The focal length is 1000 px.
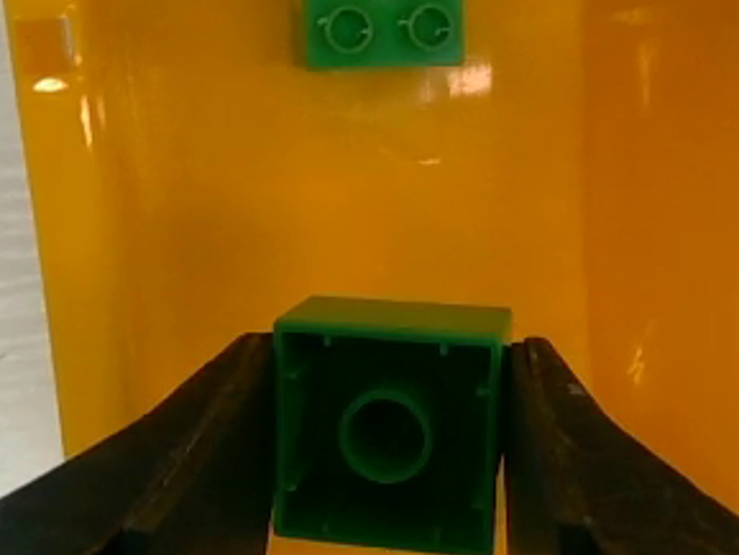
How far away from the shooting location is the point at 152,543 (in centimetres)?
8.1

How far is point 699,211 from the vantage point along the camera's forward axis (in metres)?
0.177

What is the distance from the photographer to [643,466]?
94mm

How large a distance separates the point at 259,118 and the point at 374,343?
8.5cm

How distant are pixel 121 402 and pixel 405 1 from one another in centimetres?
9.5

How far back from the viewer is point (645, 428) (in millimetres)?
213

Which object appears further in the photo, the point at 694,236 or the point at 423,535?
the point at 694,236

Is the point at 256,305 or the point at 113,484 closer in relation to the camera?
the point at 113,484

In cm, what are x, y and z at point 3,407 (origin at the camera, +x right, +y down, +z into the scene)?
(-7.7, 2.7, 21.5)

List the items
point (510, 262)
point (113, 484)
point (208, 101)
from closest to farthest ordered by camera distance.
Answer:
point (113, 484)
point (208, 101)
point (510, 262)

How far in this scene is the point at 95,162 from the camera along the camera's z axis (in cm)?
13.3

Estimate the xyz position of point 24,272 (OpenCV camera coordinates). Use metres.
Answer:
(-0.071, -0.001, 0.209)

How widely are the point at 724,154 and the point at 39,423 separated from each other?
14.9 cm

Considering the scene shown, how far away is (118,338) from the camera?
13.8 centimetres

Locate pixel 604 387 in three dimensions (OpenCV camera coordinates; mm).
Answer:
(55, 25, 230)

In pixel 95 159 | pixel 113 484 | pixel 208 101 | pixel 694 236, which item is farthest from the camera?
pixel 208 101

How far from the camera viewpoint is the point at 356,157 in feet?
0.705

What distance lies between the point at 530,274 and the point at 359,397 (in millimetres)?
102

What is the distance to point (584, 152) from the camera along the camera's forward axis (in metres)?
0.222

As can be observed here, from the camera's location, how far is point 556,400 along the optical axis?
11.4 centimetres

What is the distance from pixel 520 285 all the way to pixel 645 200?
0.040 m

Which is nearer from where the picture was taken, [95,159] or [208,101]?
[95,159]
